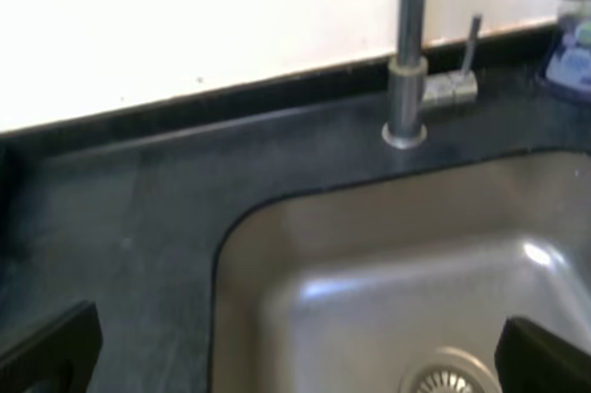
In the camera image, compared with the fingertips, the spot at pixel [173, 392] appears lower.
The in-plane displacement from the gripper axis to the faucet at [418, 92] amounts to 4.4 inches to the right and 1.4 inches down.
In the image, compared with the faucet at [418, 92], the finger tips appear lower.
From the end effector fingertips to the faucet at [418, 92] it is 14.0 inches.
